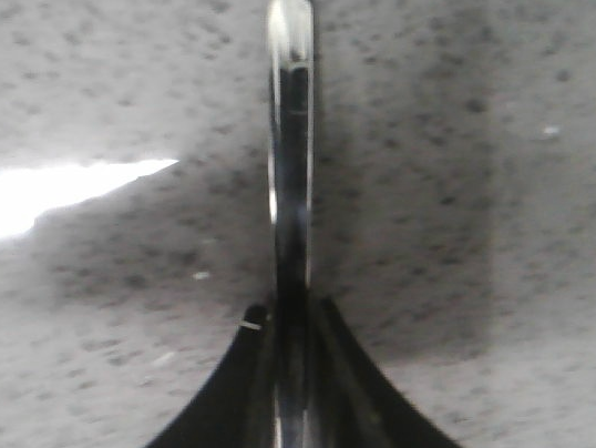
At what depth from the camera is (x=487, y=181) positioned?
0.390 feet

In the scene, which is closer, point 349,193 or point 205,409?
point 205,409

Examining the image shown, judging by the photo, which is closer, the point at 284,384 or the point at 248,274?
the point at 284,384

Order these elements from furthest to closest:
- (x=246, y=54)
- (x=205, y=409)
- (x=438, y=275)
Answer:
(x=438, y=275), (x=246, y=54), (x=205, y=409)

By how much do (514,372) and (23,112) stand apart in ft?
0.409

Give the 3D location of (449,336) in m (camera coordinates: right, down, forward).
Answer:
(0.036, 0.026, 0.132)

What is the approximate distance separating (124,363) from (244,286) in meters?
0.033

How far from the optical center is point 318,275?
0.123 meters

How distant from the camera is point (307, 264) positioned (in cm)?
11.9

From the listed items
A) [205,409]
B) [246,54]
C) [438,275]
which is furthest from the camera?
[438,275]

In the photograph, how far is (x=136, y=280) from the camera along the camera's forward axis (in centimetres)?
11.9

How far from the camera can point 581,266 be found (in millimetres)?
128

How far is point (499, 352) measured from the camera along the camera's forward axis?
0.135 meters

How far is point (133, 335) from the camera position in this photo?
12.4cm

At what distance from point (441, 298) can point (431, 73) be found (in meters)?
0.051

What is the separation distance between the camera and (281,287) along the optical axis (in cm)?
12.1

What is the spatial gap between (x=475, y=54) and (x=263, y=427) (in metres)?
0.081

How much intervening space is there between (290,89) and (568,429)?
112 mm

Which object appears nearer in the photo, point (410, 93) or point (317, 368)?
point (317, 368)

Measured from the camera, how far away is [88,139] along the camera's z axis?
10.7cm

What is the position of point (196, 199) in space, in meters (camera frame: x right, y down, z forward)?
(-0.021, -0.005, 0.114)

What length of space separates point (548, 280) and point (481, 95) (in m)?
0.047

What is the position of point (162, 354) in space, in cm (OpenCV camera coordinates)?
(-3.1, 3.0, 12.6)
